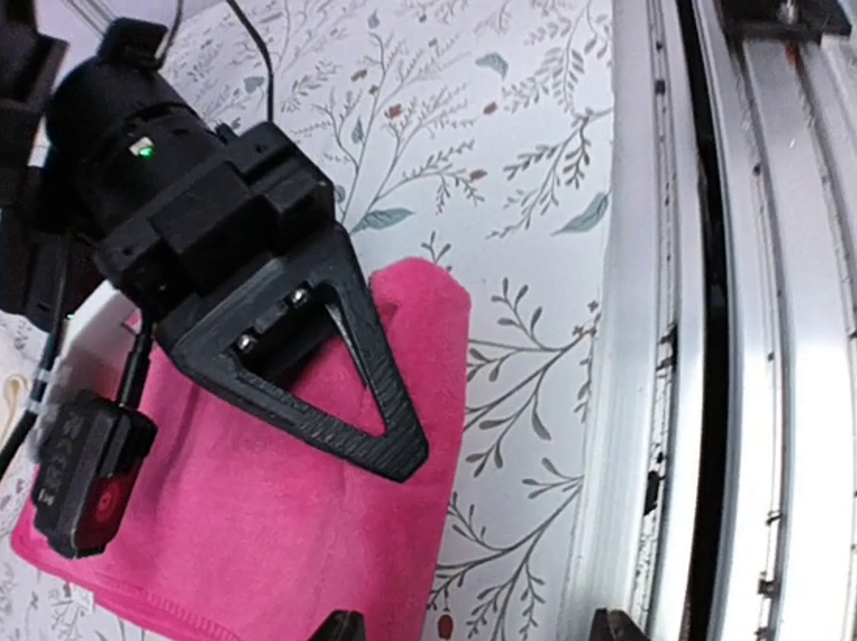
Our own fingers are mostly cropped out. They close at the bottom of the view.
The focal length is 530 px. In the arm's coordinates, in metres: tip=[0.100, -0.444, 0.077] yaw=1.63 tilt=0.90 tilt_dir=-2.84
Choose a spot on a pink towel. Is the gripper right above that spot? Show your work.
Pink towel: pixel (253, 534)
Where the gripper would land: (541, 617)
Offset right in the picture ≈ -0.104 m
Offset up in the picture ≈ 0.026 m
Picture right, in the arm's axes = (cos(yaw), sin(yaw)) = (cos(1.63), sin(1.63)) = (-0.059, 0.998)
Picture up, in the arm's axes = (-sin(yaw), cos(yaw)) = (-0.998, -0.059)
Move = offset right × picture right + offset up × picture up = -0.104 × (-0.059, 0.998) + 0.026 × (-0.998, -0.059) = (-0.020, -0.105) m
Goal = tip + move = (0.100, -0.444) + (-0.020, -0.105) = (0.080, -0.549) m
Distance to move = √((-0.020)² + (-0.105)²) = 0.107 m
Lined up (within 0.02 m)? 0.107 ≥ 0.02, so no
